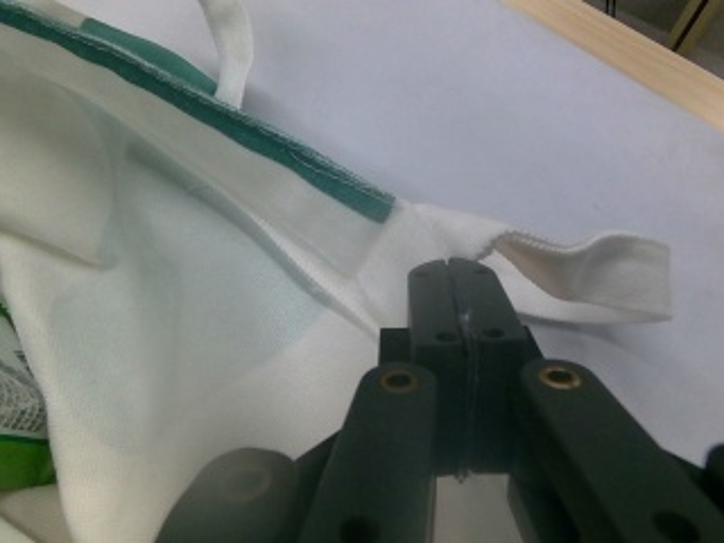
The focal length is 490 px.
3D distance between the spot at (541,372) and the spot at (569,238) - 14.6cm
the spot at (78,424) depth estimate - 14.9cm
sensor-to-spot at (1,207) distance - 17.2cm
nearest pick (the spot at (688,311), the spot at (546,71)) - The spot at (688,311)
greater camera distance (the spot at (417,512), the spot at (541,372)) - The spot at (541,372)
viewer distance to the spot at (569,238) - 20.1cm
